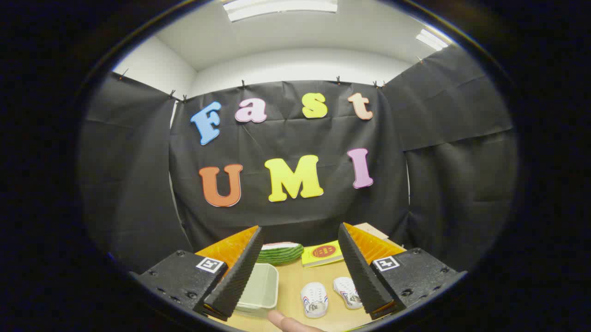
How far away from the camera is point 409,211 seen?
0.92m

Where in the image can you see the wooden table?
[291, 288]

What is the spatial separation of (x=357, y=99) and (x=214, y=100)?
119.6 centimetres

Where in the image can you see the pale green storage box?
(259, 290)

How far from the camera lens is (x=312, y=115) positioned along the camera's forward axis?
39.61 inches

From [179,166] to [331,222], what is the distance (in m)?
1.18

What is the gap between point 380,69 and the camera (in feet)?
3.89

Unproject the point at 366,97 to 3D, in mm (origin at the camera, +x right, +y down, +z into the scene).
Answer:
(588, -707, 1065)

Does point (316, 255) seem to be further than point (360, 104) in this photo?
No

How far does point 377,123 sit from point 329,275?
1217mm

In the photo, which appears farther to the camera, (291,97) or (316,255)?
(291,97)

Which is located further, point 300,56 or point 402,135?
point 300,56

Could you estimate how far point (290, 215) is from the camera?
897mm

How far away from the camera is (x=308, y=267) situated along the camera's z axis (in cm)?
56.8

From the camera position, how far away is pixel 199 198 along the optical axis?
83.5 centimetres

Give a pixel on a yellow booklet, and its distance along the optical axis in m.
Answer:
[322,253], 0.659 m

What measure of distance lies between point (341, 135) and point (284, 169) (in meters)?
0.48

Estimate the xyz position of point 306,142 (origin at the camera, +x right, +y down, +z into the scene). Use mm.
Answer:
(47, -191, 979)

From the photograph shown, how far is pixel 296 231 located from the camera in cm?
88.2

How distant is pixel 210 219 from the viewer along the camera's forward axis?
0.83 metres
